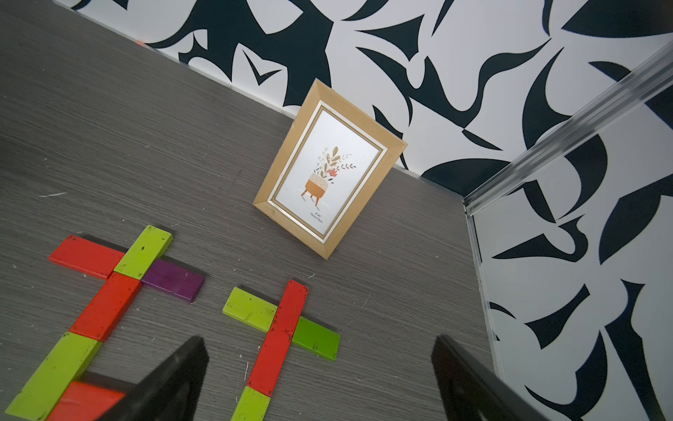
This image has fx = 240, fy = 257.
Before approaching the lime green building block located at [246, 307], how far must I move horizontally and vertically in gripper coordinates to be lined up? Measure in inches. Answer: 3.8 inches to the left and 5.4 inches down
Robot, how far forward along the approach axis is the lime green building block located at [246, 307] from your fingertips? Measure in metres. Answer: 0.144 metres
